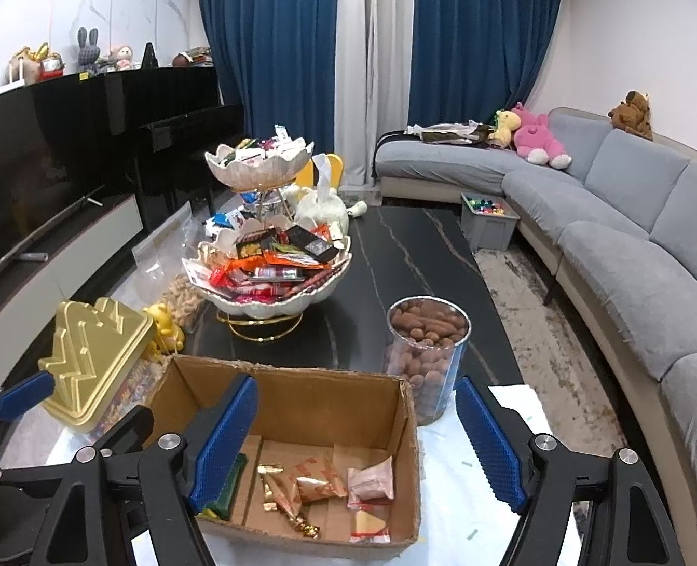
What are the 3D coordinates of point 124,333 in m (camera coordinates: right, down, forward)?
(-0.303, 0.067, 0.351)

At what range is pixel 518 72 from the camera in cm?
187.4

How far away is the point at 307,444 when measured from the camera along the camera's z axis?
1.143ft

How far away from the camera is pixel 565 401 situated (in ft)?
2.613

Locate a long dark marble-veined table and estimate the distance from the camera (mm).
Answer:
[404,263], 715 mm

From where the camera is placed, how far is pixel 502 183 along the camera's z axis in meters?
1.613

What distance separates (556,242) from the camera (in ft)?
3.478

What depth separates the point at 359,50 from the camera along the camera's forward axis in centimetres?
192.6

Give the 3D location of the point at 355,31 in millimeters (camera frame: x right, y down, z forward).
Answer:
(34, -1869, 1838)

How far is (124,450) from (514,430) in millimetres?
157

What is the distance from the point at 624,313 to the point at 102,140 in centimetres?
233.6

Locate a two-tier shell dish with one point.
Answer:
(269, 299)

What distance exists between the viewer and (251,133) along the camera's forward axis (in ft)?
7.553

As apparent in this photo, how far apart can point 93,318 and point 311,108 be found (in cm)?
233.7

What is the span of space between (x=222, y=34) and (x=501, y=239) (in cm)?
261.9

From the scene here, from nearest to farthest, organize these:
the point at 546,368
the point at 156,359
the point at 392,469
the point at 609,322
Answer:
the point at 392,469
the point at 156,359
the point at 609,322
the point at 546,368

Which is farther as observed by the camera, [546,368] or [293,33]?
[293,33]

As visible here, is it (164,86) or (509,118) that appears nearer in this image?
(164,86)

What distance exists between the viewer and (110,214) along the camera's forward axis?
1.200m
